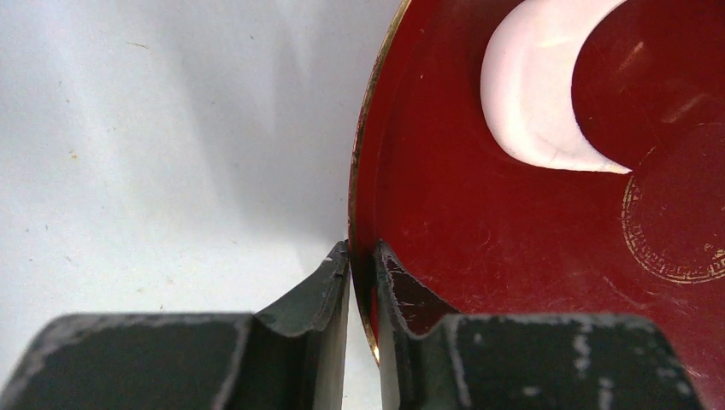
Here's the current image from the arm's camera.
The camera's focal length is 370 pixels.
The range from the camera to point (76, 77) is 5.5 in.
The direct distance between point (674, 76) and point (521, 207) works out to 3.1 in.
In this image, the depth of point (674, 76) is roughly 5.7 in.
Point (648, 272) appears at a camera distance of 6.3 in.
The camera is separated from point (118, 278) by 6.0 in.
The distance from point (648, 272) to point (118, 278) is 9.0 in.
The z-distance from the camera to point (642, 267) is 6.3 in.
